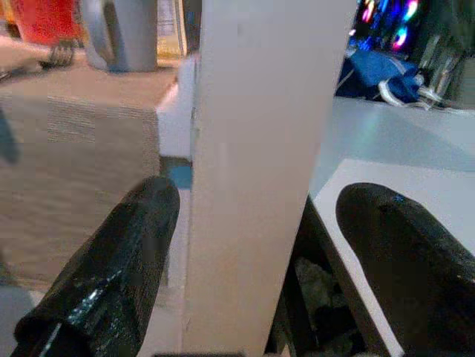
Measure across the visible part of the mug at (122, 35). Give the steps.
Real size ≈ 7.0 cm
Endpoints: (85, 35), (156, 35)
Apparent size = 156 - 85 = 71 px
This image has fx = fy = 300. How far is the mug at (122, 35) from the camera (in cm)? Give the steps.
Distance = focal length · real size / apparent size = 300 · 7.0 / 71 = 29.6 cm
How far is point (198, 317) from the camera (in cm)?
29.6
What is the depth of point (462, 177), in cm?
38.6
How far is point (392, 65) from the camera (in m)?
0.848
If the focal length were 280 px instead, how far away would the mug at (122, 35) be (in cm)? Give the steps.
Distance = focal length · real size / apparent size = 280 · 7.0 / 71 = 27.6 cm
